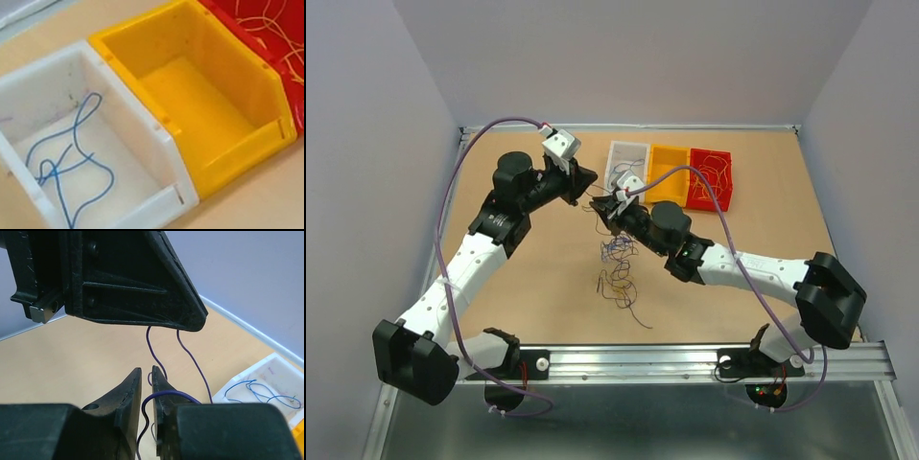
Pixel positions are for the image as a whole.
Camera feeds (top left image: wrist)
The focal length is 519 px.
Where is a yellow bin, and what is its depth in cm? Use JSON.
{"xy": [239, 154], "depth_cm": 47.3}
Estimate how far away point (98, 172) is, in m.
0.49
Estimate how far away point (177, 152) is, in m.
0.43
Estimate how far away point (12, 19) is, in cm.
59.2
